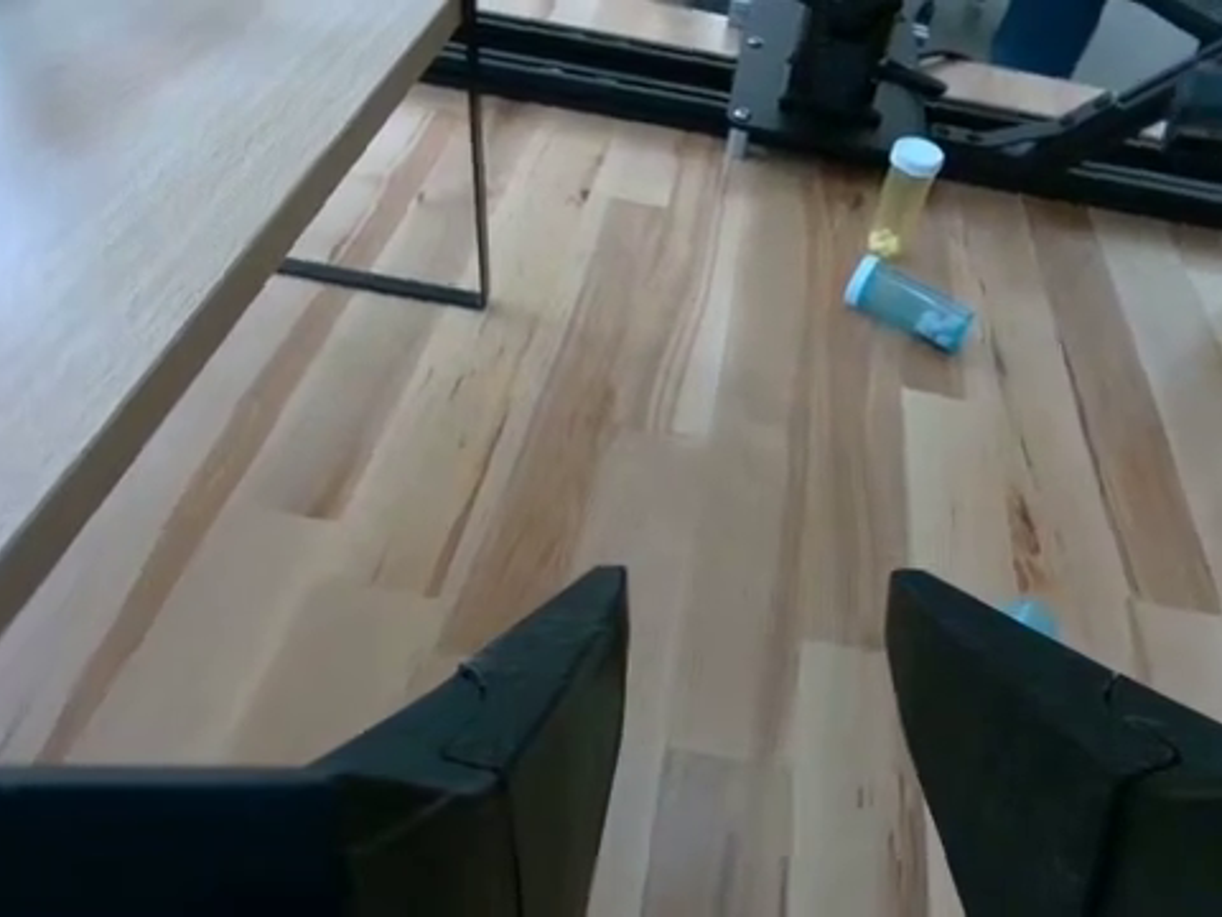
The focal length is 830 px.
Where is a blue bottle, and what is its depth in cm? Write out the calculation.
Pixel: (887, 294)
Endpoints: (851, 275), (965, 332)
Size in the image = √((965 - 851)² + (332 - 275)²) = 127 px
Actual size ≈ 6.4 cm
Depth = focal length × actual size / size in the image = 830 × 6.4 / 127 = 41.8 cm
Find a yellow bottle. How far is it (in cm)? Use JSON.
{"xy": [915, 154], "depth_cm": 42.2}
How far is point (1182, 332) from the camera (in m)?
0.457
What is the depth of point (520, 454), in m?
0.342
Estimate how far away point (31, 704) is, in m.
0.254
